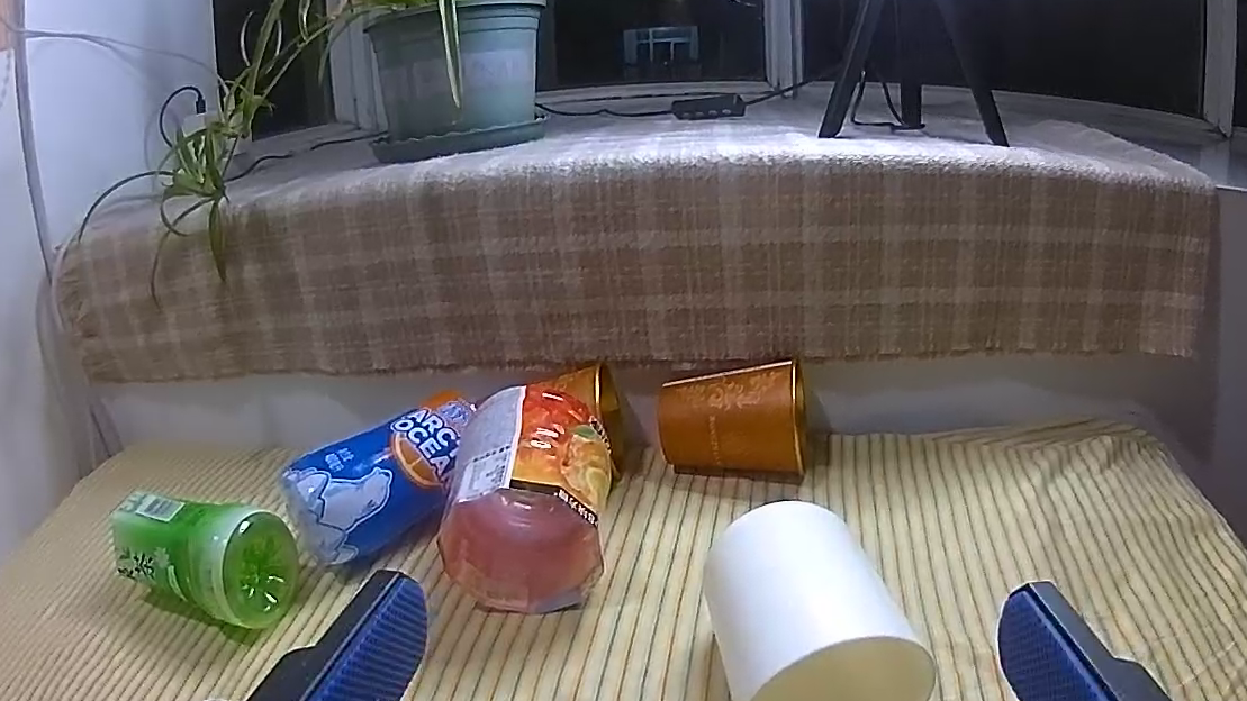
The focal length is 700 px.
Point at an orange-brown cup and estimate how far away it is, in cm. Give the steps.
Position in the image: (733, 429)
Opposite edges: (657, 421), (806, 421)
Apparent span = 806 - 657 = 149 px
Physical span ≈ 9.2 cm
Depth = focal length × physical span / apparent span = 700 × 9.2 / 149 = 43.2 cm
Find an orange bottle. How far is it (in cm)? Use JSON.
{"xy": [529, 517], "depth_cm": 30.1}
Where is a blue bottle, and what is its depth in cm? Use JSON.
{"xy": [377, 483], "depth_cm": 35.0}
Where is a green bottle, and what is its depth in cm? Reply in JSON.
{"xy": [208, 558], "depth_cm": 27.7}
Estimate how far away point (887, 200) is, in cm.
40.6
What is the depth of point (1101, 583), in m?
0.326
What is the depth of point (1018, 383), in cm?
46.7
